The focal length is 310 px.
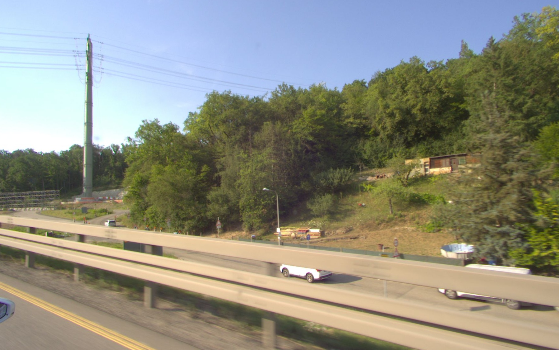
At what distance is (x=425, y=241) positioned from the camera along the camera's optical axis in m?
32.8

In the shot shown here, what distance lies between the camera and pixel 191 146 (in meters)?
75.8

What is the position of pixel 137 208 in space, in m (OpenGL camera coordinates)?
(-28.16, -6.31, -60.90)

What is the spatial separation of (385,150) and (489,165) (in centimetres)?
3951

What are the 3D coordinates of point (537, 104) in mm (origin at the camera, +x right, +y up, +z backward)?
(32132, 8418, -37717)

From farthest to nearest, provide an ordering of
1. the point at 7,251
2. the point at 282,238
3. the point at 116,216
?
1. the point at 116,216
2. the point at 282,238
3. the point at 7,251

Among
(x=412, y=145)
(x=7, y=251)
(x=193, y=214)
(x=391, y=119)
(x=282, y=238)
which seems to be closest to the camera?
(x=7, y=251)

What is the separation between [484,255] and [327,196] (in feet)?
85.7

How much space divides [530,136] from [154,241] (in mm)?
44636

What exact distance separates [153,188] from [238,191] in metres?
16.9

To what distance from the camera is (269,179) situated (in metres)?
45.0

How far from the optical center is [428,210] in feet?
125

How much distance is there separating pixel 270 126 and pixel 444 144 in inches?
1230

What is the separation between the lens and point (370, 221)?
131 ft

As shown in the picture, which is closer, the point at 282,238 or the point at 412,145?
the point at 282,238

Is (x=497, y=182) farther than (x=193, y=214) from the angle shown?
No

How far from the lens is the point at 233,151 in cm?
5866

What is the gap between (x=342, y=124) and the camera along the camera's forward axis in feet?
215

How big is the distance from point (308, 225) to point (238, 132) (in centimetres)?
2372

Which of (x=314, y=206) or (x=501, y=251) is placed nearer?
(x=501, y=251)

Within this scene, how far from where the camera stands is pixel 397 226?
38.0 m

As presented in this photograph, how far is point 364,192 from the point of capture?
48454mm

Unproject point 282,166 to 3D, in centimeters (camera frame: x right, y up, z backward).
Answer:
(45, 133, -4875)
